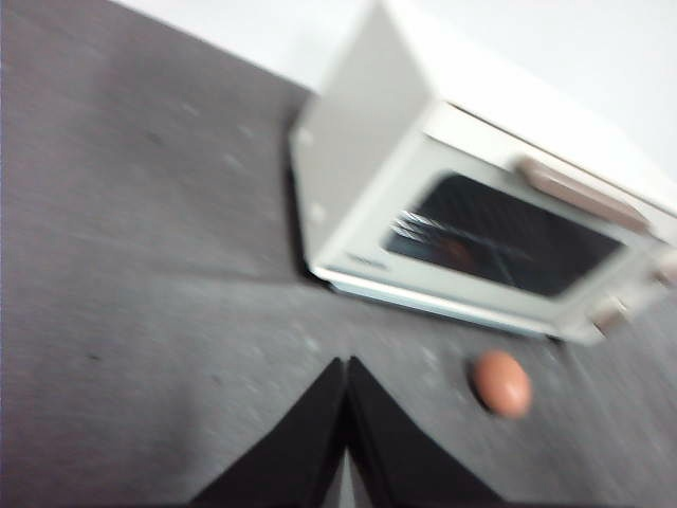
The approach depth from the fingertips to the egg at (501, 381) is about 25.4 cm.
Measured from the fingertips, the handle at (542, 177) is 25.2 cm away.
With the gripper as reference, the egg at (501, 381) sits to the right.
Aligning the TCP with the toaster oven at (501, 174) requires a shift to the right.
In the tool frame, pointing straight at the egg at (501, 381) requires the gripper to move down.
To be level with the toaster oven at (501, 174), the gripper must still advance 24.4 cm.
